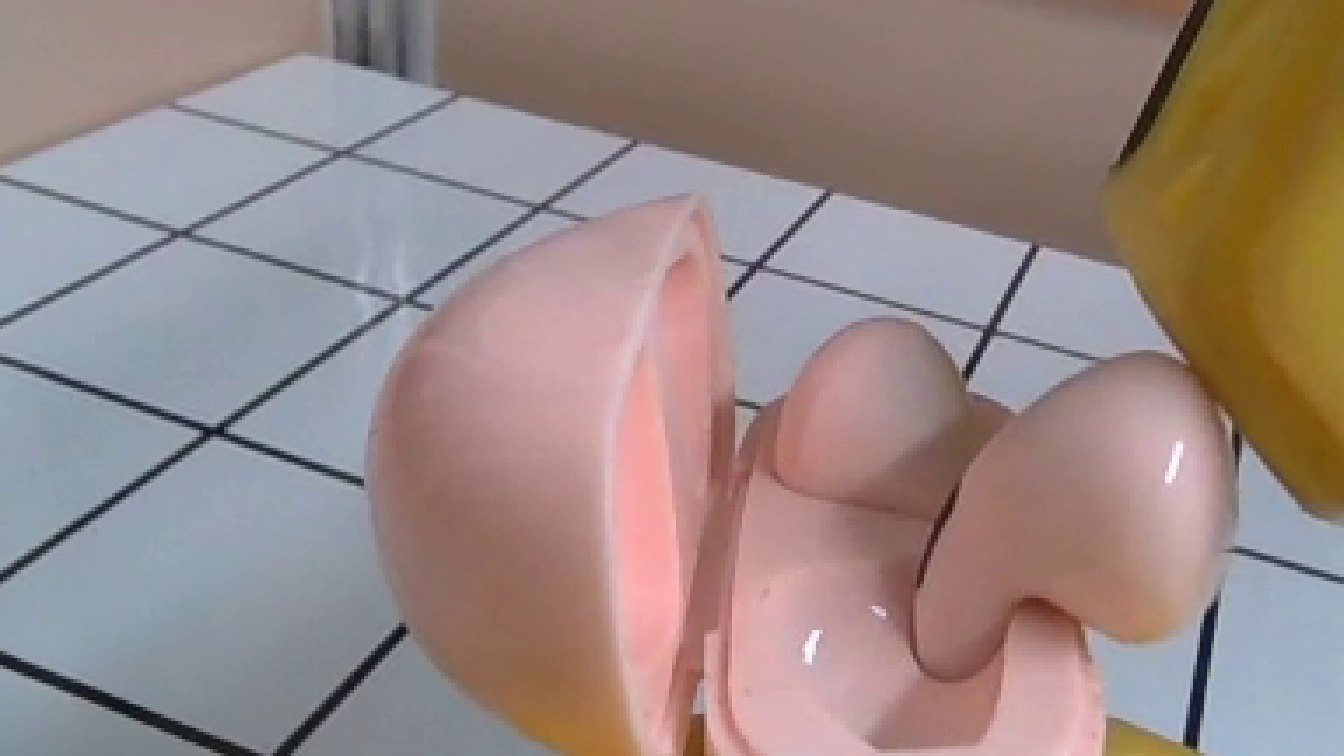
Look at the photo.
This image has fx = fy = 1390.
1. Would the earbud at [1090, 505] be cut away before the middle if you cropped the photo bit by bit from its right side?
Yes.
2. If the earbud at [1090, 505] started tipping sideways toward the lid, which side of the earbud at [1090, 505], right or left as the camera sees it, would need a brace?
Left.
